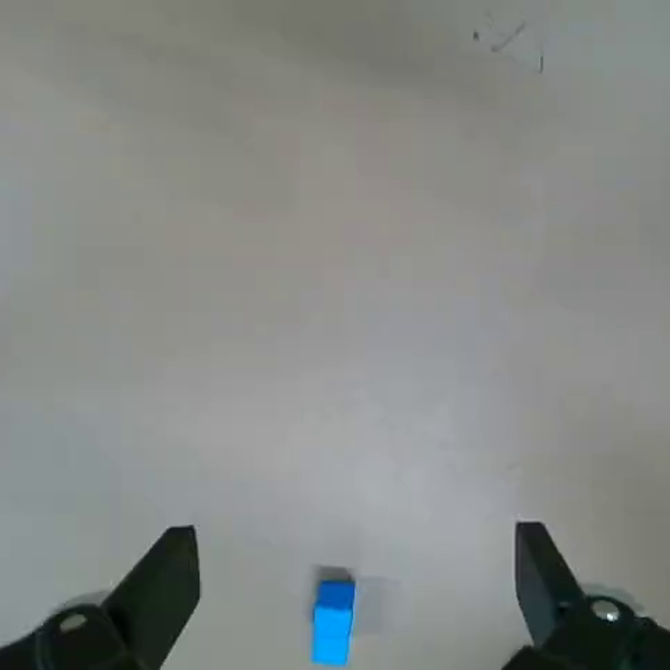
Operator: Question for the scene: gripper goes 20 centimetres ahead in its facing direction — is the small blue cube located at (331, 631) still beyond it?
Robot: No
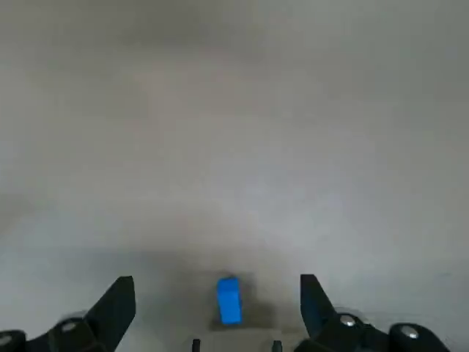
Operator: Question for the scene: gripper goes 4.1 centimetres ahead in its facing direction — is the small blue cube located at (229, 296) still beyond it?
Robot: Yes
